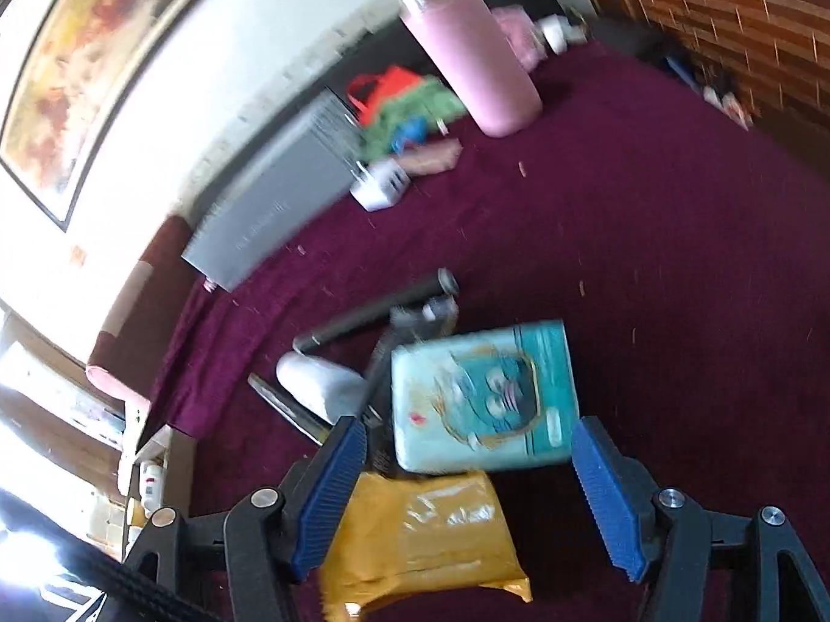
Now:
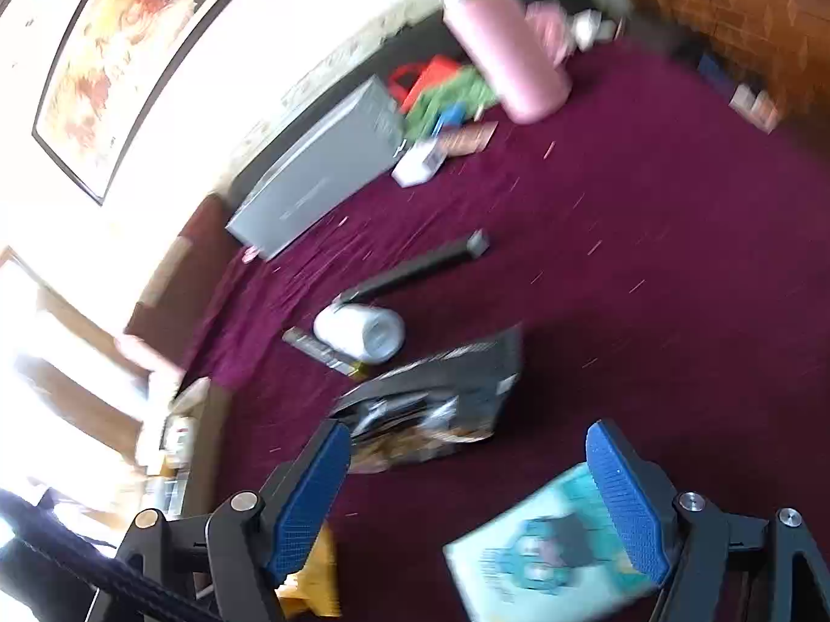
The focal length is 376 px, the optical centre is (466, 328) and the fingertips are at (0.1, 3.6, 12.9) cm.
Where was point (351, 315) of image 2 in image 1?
[312, 369]
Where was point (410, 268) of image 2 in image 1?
[377, 306]
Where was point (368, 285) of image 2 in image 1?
[333, 325]
